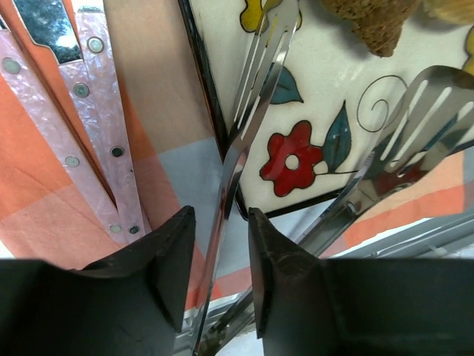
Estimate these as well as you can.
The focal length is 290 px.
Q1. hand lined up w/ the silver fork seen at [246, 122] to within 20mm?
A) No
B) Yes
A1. A

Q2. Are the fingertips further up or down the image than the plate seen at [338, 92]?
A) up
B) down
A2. B

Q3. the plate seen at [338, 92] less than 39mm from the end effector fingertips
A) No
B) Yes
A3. A

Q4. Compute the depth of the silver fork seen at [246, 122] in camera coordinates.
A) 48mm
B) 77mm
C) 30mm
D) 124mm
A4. D

